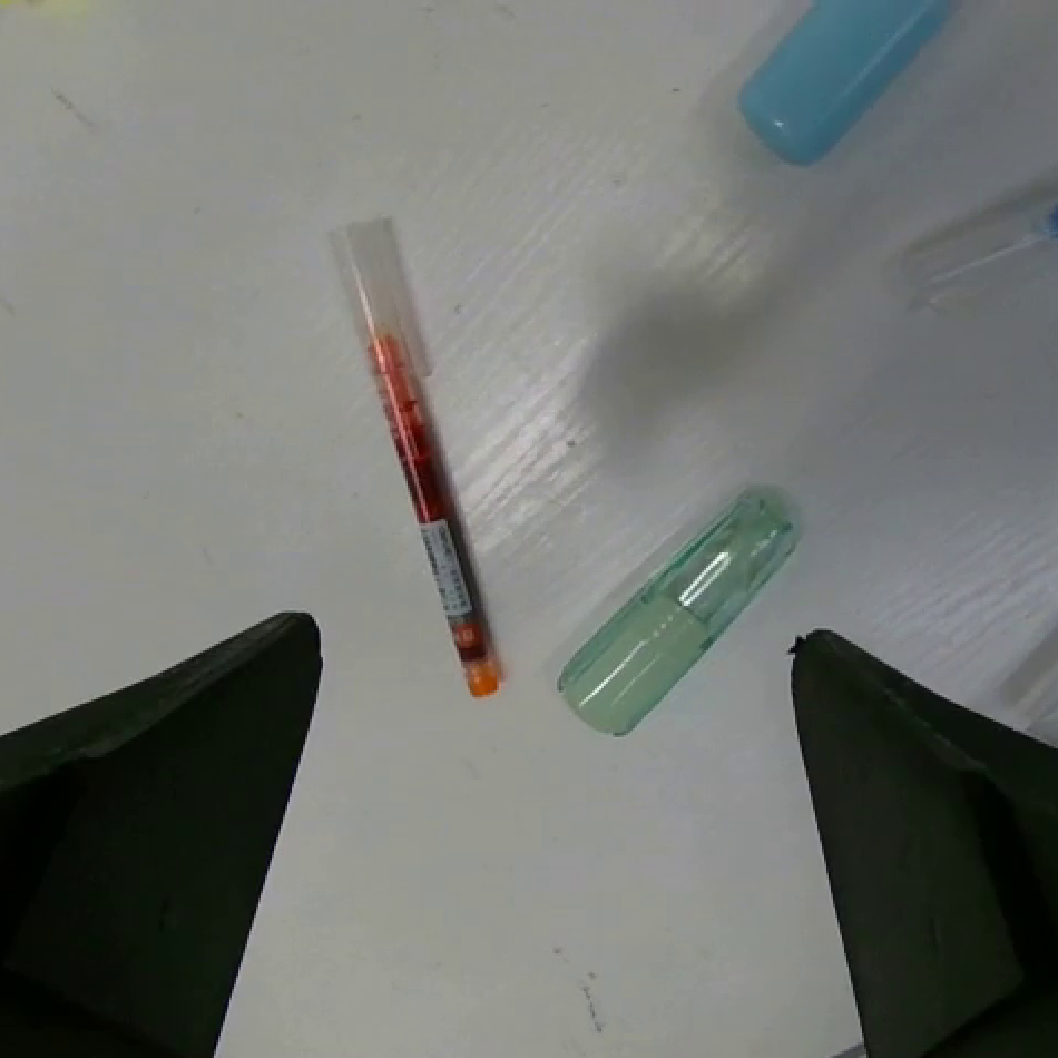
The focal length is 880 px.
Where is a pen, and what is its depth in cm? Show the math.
Location: (366, 246)
Opposite edges: (357, 223), (498, 680)
Span in the image = sqrt((498 - 357)**2 + (680 - 223)**2) = 478 px
Real span ~ 14.0 cm
Distance from the camera = focal length * real span / span in the image = 880 * 14.0 / 478 = 25.8 cm
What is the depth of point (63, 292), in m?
0.263
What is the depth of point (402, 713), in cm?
28.9
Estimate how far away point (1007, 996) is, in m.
0.073
